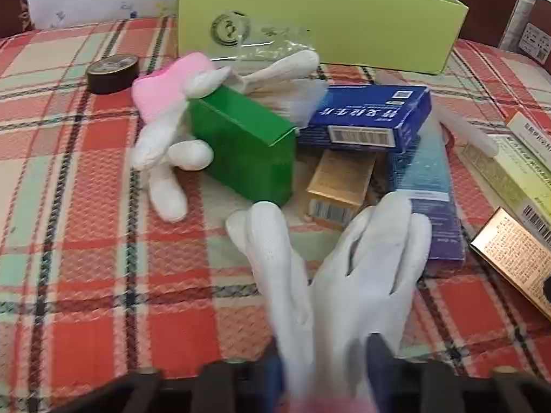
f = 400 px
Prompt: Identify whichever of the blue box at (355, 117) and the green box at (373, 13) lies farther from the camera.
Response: the green box

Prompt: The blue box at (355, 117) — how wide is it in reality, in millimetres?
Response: about 67 mm

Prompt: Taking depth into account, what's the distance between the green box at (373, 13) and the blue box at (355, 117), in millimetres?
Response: about 175 mm

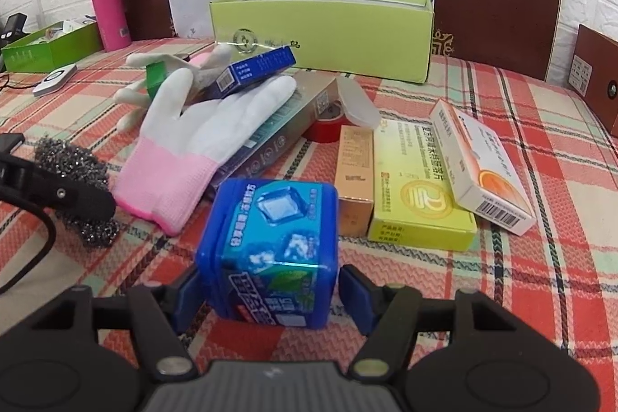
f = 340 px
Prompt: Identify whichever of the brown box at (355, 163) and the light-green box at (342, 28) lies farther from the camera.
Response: the light-green box

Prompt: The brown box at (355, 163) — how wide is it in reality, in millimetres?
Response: about 24 mm

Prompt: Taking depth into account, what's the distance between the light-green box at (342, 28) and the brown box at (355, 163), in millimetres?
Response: about 219 mm

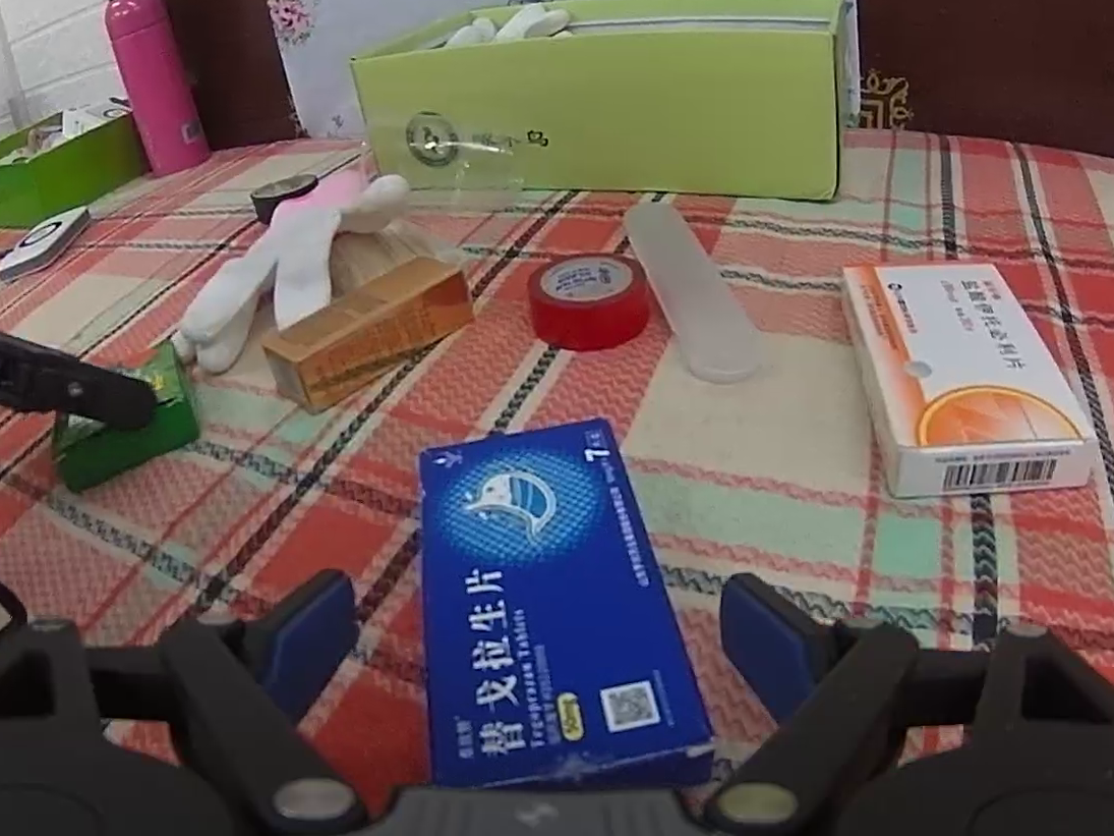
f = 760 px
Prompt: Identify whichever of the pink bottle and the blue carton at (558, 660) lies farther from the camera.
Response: the pink bottle

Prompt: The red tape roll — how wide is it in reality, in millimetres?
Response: about 46 mm

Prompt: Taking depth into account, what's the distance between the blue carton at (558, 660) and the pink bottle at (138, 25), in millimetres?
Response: about 706 mm

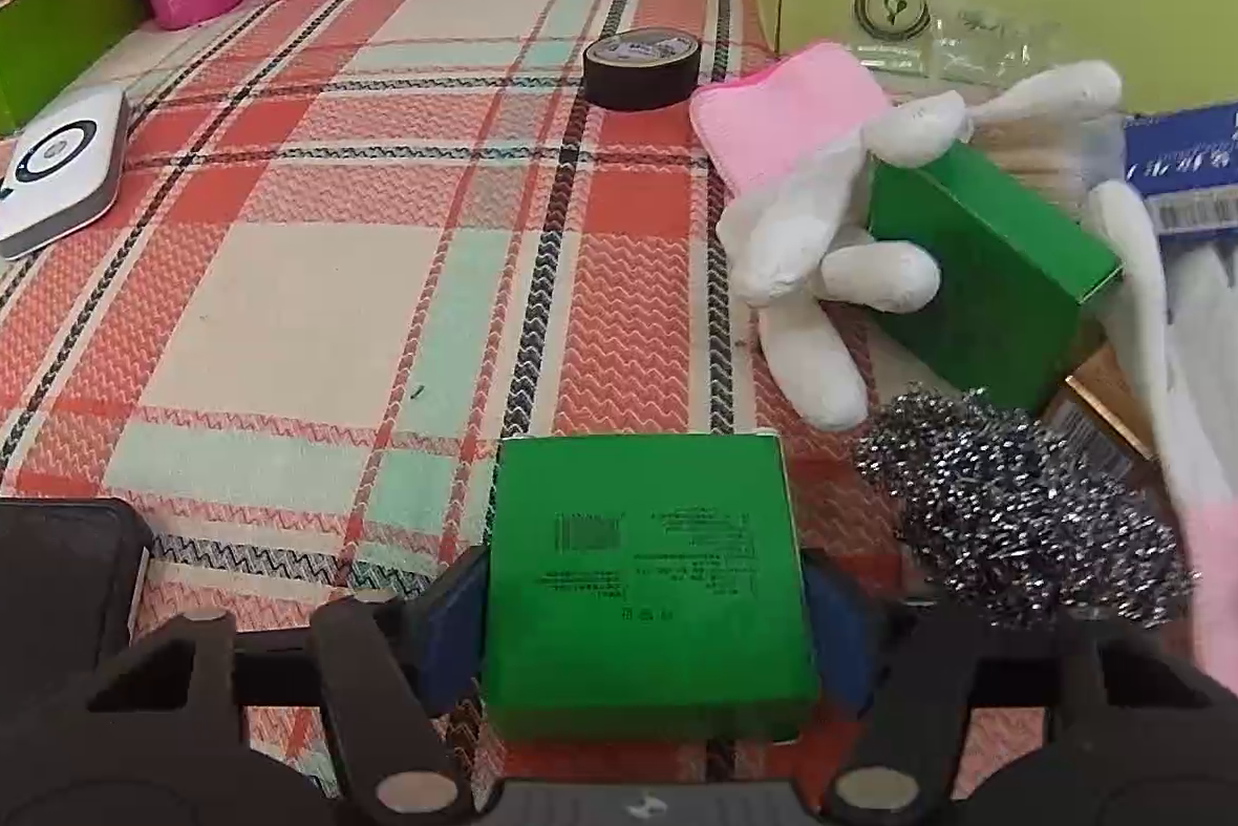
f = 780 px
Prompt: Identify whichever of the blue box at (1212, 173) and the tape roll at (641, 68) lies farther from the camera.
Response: the tape roll

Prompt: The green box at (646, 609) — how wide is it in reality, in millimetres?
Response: about 54 mm

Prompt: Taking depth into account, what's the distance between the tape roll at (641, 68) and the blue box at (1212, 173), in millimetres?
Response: about 195 mm

